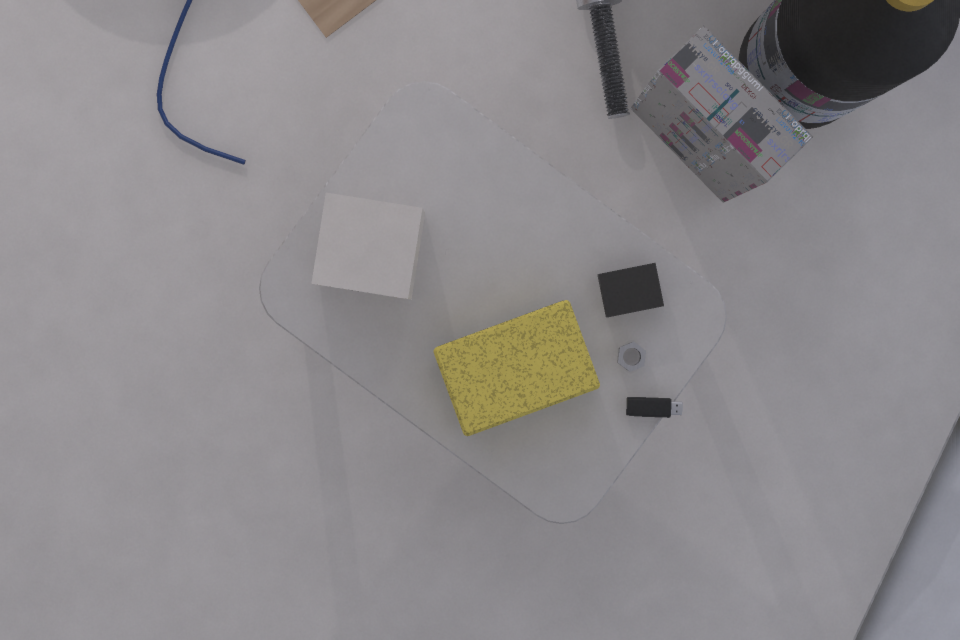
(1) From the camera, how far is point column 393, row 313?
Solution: 107.1 cm
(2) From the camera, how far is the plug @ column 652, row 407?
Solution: 106.4 cm
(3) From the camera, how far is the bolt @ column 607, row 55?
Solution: 117.1 cm
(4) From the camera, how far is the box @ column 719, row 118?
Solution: 100.9 cm
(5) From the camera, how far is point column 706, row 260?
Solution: 119.3 cm
